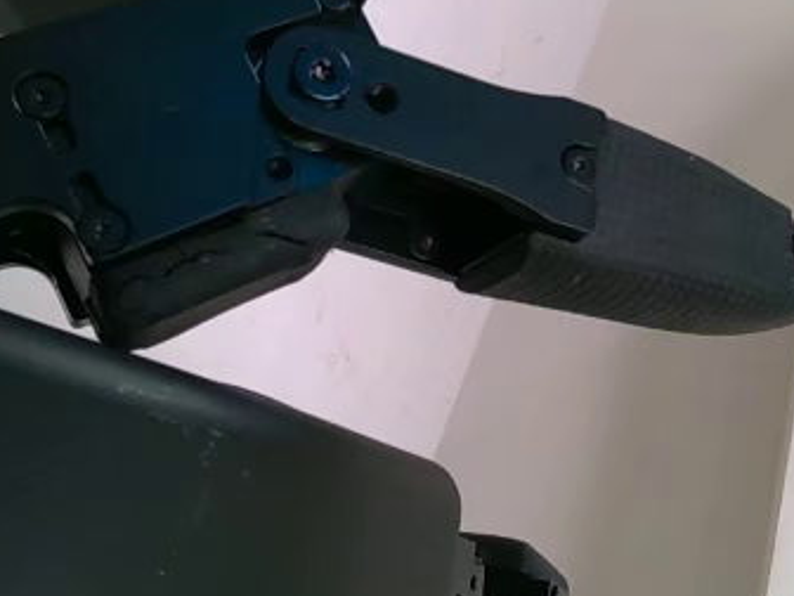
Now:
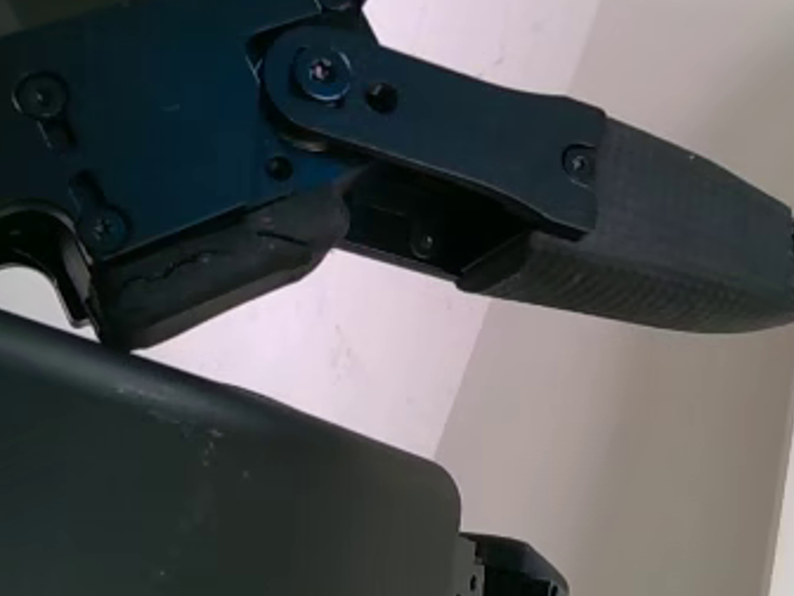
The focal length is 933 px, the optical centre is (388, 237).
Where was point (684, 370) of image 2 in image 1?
[681, 384]
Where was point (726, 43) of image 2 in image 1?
[727, 60]
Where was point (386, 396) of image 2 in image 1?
[383, 402]
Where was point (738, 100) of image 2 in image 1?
[739, 117]
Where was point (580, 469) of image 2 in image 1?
[576, 482]
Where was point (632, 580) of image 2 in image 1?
[627, 594]
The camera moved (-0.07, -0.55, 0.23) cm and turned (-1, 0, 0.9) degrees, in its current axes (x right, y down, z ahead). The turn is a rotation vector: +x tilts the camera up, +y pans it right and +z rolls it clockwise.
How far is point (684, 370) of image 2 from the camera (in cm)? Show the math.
In image 1: (681, 384)
Lens distortion: small
Corrected for the turn = (681, 384) rotated by (1, 0, -0.9) degrees = (682, 363)
Disparity in y = 363 - 370 = -7 px, too small to triangulate
Depth ≈ 89.6 cm
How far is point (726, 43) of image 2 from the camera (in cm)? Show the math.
In image 1: (727, 60)
Lens distortion: small
Corrected for the turn = (727, 60) rotated by (1, 0, -0.9) degrees = (725, 38)
Disparity in y = 38 - 43 = -5 px, too small to triangulate
Depth ≈ 117.3 cm
